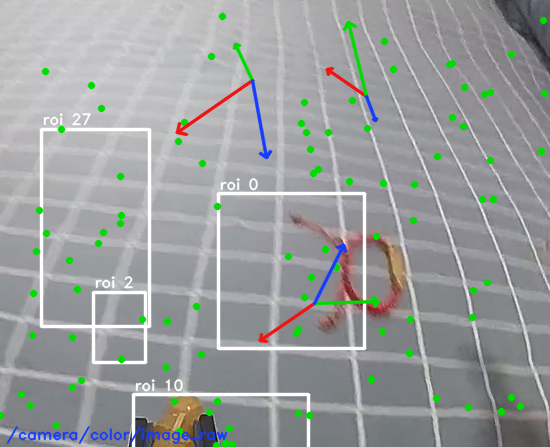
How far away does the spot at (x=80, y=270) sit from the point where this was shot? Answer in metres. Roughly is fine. 0.30 meters
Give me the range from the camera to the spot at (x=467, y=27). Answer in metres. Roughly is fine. 0.86 meters
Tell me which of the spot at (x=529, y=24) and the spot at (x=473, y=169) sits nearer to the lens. the spot at (x=473, y=169)
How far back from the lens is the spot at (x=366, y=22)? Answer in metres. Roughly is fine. 0.78 meters
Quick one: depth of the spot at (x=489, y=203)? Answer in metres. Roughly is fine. 0.46 meters
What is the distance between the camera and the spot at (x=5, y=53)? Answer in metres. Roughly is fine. 0.55 meters
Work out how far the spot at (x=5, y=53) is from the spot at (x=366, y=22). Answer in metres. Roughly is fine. 0.56 meters
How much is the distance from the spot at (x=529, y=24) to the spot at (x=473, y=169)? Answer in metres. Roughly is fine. 0.63 meters
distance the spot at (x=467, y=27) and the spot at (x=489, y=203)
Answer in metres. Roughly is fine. 0.57 meters
